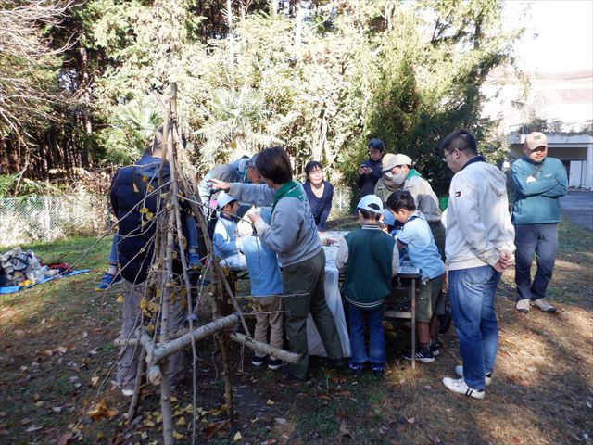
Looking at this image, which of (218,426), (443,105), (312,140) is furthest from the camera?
(312,140)

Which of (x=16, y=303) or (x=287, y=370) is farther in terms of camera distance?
(x=16, y=303)

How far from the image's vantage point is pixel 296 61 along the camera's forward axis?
1333cm

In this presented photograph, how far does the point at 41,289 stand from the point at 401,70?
29.7 feet

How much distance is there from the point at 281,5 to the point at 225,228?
54.6ft

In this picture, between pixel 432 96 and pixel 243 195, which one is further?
pixel 432 96

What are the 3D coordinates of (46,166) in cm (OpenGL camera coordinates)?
(-923, 207, -1501)

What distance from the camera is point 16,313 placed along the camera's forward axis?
18.0 feet

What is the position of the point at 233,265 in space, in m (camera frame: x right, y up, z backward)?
(-0.59, -0.40, -3.80)

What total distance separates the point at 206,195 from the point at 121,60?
12731mm

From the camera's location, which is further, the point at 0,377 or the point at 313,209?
the point at 313,209

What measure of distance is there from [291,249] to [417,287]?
4.47 ft

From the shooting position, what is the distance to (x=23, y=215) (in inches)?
433

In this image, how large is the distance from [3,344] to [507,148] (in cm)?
1132

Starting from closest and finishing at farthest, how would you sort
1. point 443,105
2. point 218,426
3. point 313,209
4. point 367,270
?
1. point 218,426
2. point 367,270
3. point 313,209
4. point 443,105

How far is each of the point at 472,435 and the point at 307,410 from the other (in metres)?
1.18

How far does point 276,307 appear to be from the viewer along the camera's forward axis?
12.0ft

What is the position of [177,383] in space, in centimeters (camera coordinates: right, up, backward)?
(-101, -137, -346)

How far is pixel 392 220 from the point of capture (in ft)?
14.5

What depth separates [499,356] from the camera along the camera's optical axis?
3.94m

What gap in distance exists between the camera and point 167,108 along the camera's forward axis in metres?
2.58

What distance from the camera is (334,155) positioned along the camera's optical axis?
45.8 ft

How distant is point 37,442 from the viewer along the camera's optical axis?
287 cm
